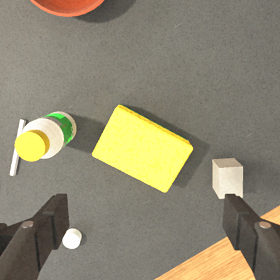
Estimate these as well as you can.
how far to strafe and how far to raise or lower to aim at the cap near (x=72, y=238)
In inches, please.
4.1 inches left / 6.0 inches down
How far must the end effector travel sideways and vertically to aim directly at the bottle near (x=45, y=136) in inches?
4.0 inches left / 0.6 inches up
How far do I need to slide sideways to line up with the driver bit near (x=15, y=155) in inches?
6.9 inches left
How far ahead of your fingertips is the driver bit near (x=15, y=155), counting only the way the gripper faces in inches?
7.5 inches
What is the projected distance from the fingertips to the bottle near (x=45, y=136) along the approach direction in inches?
4.5 inches
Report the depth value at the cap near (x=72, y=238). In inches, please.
14.2 inches
